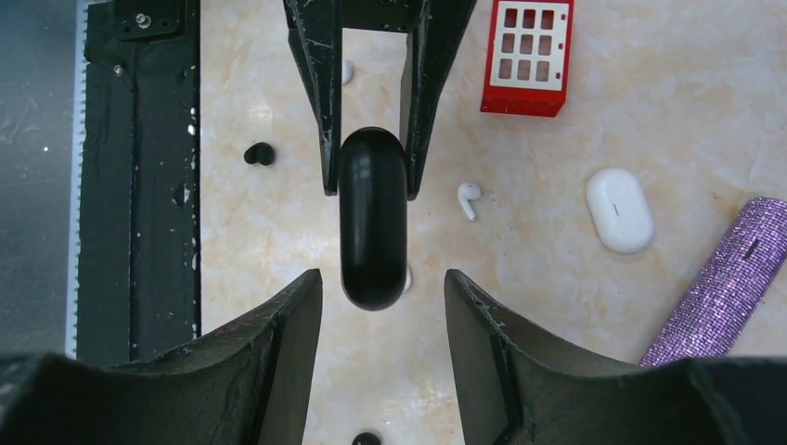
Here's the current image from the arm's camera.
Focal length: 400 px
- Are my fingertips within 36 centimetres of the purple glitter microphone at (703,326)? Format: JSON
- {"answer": true}
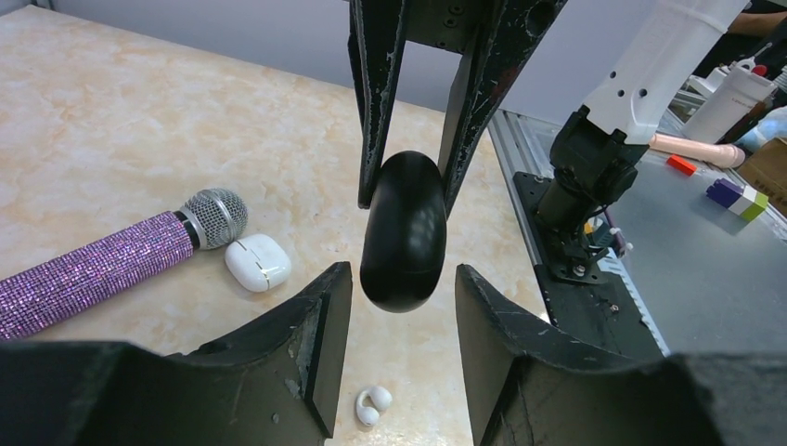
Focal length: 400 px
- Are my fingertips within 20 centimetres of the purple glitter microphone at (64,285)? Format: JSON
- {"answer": false}
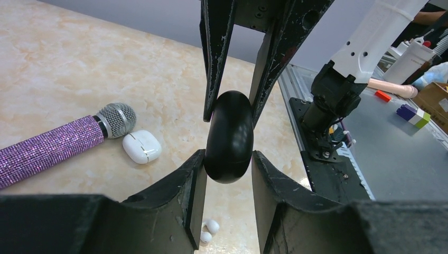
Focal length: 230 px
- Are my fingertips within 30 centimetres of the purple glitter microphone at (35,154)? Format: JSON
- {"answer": true}
